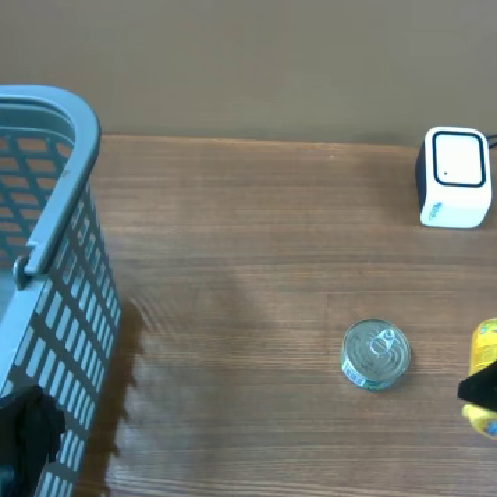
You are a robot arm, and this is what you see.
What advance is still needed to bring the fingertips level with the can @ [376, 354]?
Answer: 32.8cm.
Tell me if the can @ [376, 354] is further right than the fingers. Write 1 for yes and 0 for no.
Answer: 1
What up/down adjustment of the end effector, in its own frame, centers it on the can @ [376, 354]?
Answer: Down: 25.3cm.
